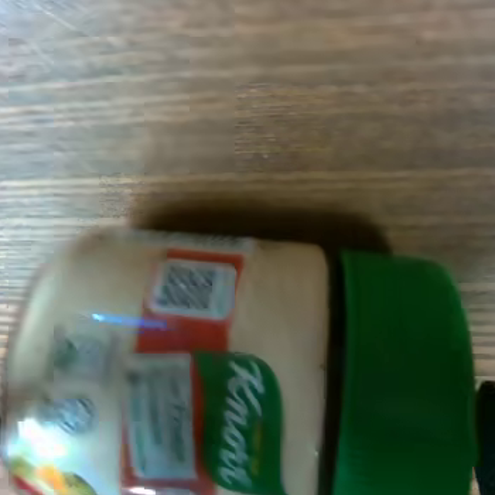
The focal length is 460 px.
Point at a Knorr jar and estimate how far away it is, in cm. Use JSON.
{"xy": [235, 367], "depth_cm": 7.9}
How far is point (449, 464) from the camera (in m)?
0.08
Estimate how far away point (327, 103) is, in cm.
10.1
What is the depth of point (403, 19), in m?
0.09
